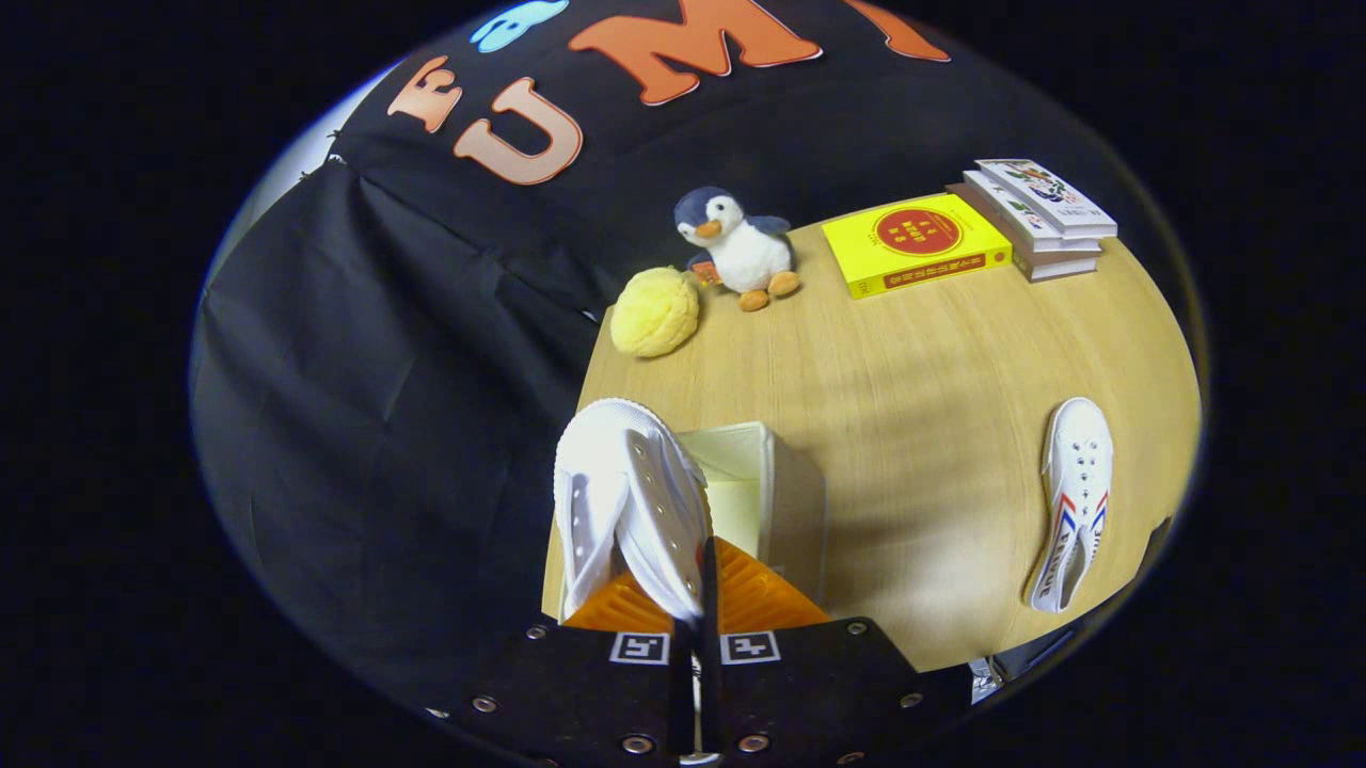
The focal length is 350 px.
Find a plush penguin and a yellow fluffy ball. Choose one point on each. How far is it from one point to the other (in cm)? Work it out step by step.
Plush penguin: pixel (739, 249), depth ≈ 45.9 cm
Yellow fluffy ball: pixel (654, 312), depth ≈ 51.6 cm
Offset in the image plane ≈ 15.7 cm
Depth offset = 51.6 − 45.9 = 5.7 cm
Total distance = √(offset in the image plane² + depth offset²) = √(15.7² + 5.7²) = 16.7 cm
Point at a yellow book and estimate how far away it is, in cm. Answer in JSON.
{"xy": [916, 243], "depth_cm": 36.8}
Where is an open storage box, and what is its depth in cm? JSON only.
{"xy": [747, 480], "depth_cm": 36.6}
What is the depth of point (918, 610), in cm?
21.7
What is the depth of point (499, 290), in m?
0.816
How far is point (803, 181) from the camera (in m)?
0.502
